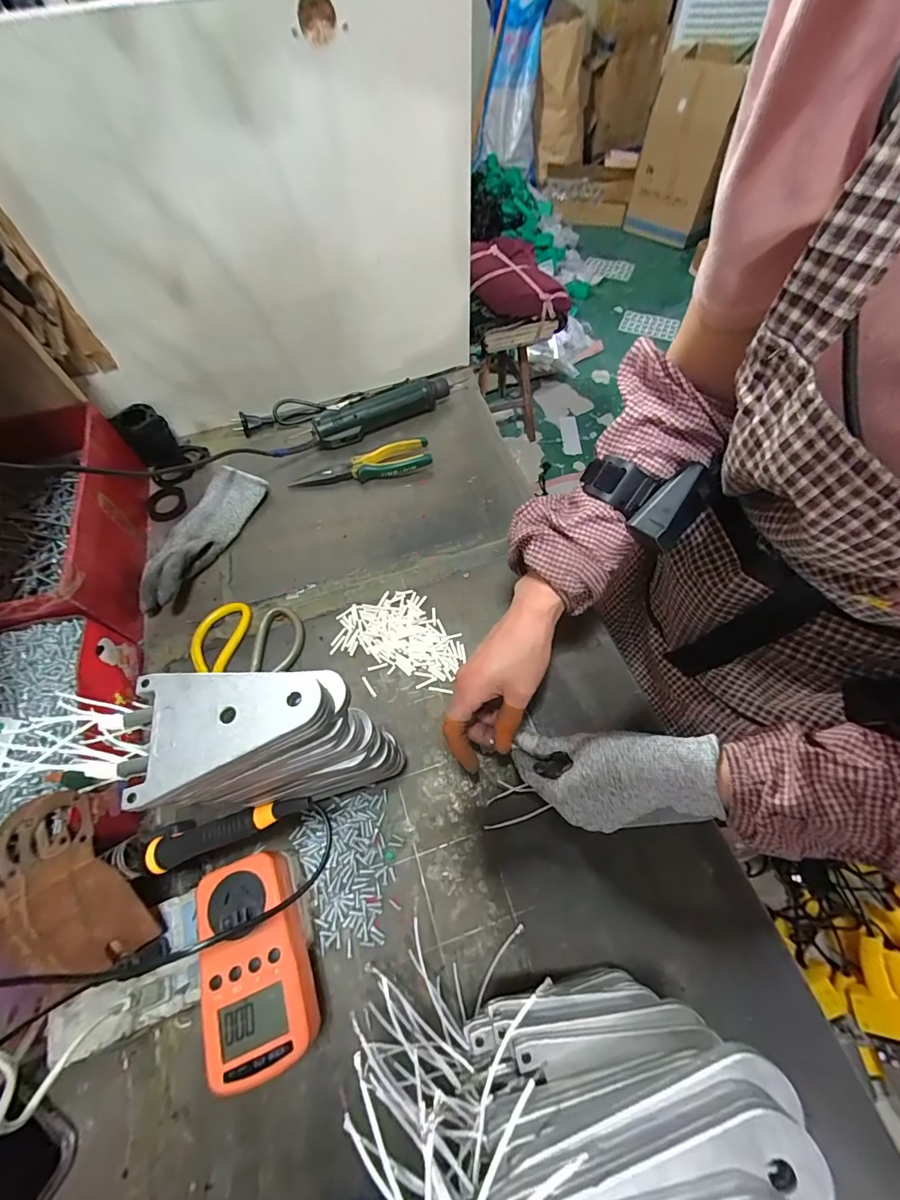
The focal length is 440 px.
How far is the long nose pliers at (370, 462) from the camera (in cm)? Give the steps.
Edges: (290, 485), (431, 454)
Actual span across the view ≈ 20.2 cm
Span in the image = sqrt((431 - 290)^2 + (485 - 454)^2) = 144 px
Depth = focal length * actual span / span in the image = 440 * 20.2 / 144 = 61.7 cm
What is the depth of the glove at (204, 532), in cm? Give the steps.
Edges: (252, 474), (144, 614)
Actual span across the view ≈ 22.4 cm
Span in the image = sqrt((252 - 144)^2 + (614 - 474)^2) = 177 px
Depth = focal length * actual span / span in the image = 440 * 22.4 / 177 = 55.7 cm
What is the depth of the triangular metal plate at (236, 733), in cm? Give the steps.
Edges: (137, 692), (323, 692)
Actual span across the view ≈ 10.0 cm
Span in the image = 323 - 137 = 186 px
Depth = focal length * actual span / span in the image = 440 * 10.0 / 186 = 23.7 cm
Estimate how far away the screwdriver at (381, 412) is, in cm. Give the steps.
Edges: (314, 436), (449, 386)
Actual span across the view ≈ 21.8 cm
Span in the image = sqrt((449 - 314)^2 + (436 - 386)^2) = 144 px
Depth = focal length * actual span / span in the image = 440 * 21.8 / 144 = 66.6 cm
